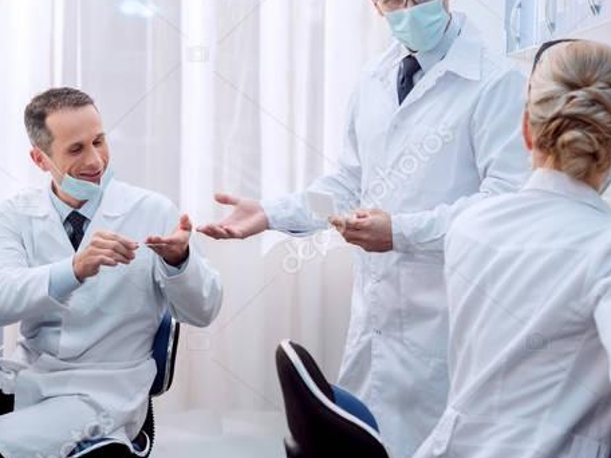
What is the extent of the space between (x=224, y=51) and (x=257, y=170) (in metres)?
0.44

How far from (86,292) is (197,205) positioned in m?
1.77

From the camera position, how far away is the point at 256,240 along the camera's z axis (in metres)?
4.83

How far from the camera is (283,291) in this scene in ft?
15.7

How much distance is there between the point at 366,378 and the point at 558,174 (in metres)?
0.92

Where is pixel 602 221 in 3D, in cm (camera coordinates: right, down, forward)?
(40, -1, 182)

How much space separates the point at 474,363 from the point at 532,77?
419mm

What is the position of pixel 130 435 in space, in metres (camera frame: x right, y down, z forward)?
(-0.39, 0.47, 3.02)

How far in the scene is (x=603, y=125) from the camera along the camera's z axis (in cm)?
186

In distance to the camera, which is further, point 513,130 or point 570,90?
point 513,130

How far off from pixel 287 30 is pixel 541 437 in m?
3.18

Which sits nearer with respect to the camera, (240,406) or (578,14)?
(578,14)

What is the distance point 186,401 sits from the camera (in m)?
4.81

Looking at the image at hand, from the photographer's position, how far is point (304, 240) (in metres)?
4.74

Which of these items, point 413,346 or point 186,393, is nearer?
point 413,346

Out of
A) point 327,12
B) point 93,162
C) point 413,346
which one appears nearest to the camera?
point 413,346

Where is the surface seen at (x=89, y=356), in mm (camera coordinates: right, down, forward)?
(-486, 287, 3012)

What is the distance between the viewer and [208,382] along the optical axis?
481 centimetres

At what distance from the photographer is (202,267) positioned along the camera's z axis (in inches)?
118

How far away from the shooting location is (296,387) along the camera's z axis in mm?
1758

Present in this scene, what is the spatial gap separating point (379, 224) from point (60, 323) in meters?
0.92

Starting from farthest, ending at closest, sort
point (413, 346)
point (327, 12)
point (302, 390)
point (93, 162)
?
point (327, 12)
point (93, 162)
point (413, 346)
point (302, 390)

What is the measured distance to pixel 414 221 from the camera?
247 centimetres
